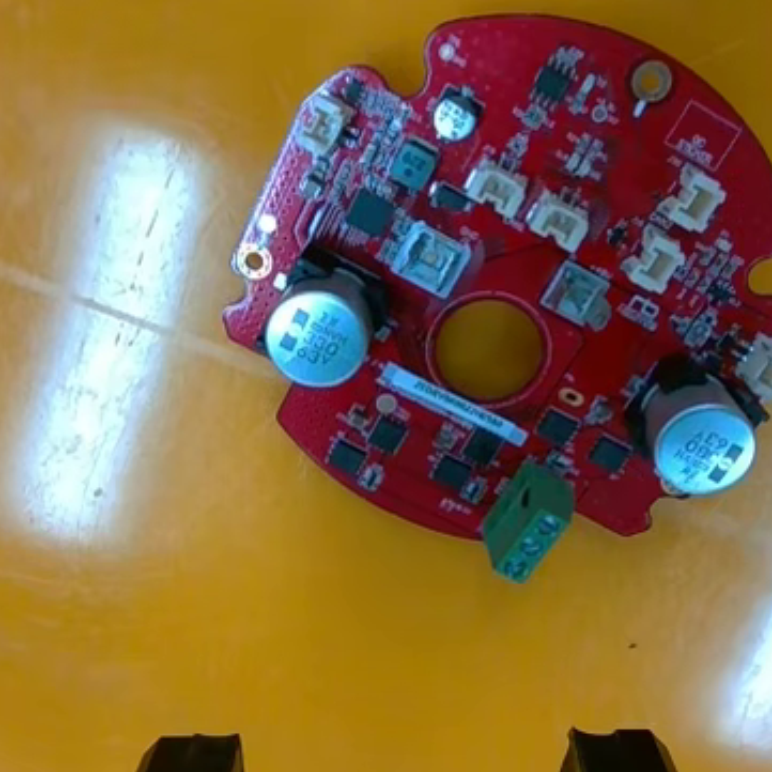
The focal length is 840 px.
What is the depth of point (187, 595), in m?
0.163
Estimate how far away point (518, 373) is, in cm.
14.8
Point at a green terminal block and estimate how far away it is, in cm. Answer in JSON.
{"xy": [533, 507], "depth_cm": 14.1}
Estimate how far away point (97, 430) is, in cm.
15.4
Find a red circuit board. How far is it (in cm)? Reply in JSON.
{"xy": [619, 165], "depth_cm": 13.1}
